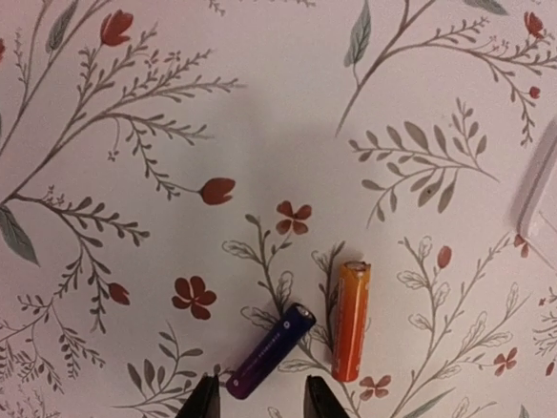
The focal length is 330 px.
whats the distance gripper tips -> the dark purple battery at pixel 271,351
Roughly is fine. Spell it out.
sixteen millimetres
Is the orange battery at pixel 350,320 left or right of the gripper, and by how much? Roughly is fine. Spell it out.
twenty-eight millimetres right
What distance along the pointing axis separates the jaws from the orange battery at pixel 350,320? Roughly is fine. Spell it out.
fifteen millimetres
